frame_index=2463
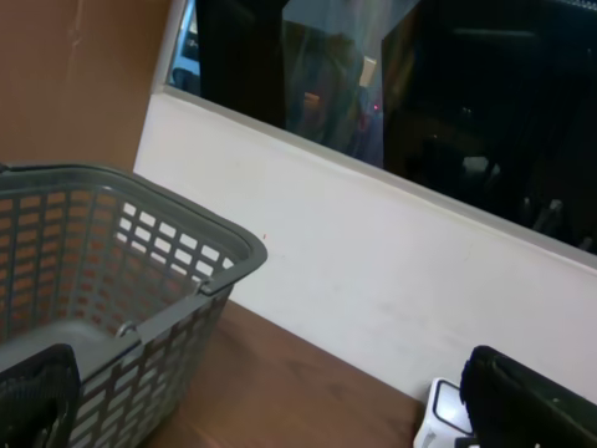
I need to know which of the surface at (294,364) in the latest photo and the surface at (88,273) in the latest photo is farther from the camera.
The surface at (294,364) in the latest photo.

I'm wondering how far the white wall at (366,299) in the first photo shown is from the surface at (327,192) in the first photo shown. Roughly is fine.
Around 220 mm.

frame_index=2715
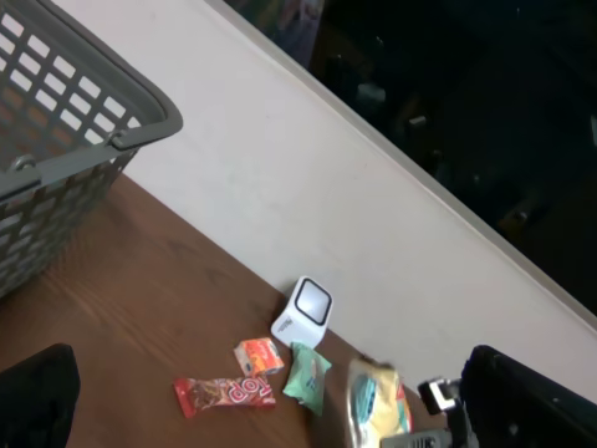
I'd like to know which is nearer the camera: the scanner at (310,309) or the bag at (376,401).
The bag.

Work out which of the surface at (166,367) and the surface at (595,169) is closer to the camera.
The surface at (166,367).

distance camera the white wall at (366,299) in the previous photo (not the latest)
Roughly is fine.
Around 796 mm.

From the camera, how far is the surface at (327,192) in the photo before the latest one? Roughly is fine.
Around 785 mm.

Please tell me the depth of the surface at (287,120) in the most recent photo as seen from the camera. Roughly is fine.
Around 750 mm.

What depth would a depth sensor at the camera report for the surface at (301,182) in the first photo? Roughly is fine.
Around 796 mm.

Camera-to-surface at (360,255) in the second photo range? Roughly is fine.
Around 833 mm.

